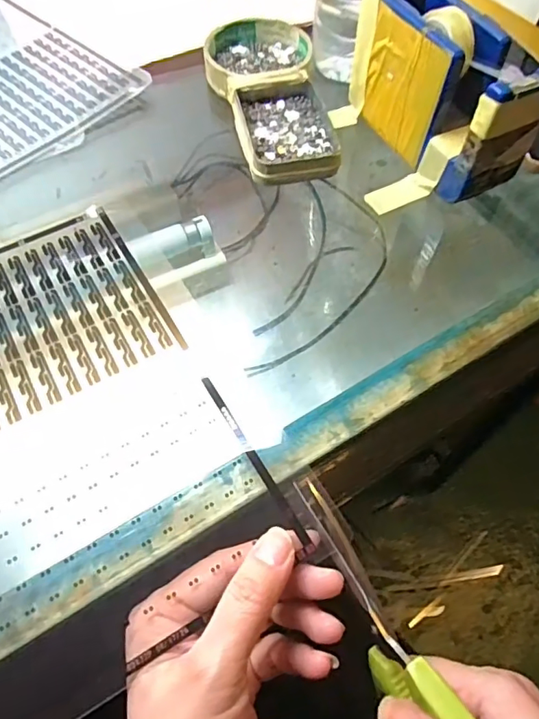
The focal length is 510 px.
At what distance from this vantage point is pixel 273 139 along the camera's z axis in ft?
1.185

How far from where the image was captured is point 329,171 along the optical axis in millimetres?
347

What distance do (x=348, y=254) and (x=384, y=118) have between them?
0.625ft

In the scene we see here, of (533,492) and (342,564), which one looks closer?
(342,564)

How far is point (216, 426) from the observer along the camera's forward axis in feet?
0.836

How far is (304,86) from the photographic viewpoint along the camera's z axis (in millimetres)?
380

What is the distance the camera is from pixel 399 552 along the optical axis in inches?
37.95

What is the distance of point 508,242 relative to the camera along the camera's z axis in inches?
21.08

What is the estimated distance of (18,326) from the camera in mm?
282

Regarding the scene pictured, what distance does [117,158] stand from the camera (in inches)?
22.84

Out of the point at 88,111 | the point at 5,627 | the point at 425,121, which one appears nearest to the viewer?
the point at 5,627

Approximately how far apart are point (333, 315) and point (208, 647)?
0.348 meters

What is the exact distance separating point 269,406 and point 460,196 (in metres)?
0.216

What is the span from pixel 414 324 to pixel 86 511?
1.181 ft

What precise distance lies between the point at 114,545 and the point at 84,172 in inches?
18.90

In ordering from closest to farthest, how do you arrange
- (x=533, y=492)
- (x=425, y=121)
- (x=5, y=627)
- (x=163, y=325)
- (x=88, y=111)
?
(x=5, y=627)
(x=163, y=325)
(x=425, y=121)
(x=88, y=111)
(x=533, y=492)

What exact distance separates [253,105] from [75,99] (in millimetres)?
132

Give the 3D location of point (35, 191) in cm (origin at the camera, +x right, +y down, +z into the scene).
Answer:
(-26.0, -18.7, 57.0)

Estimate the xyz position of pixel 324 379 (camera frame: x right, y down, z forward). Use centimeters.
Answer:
(4.9, 1.8, 45.7)

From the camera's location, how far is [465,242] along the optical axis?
21.47 inches

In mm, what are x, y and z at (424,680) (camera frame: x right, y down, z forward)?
(59, 123, 196)

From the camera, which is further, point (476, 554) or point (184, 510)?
point (476, 554)

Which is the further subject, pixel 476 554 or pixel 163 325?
pixel 476 554
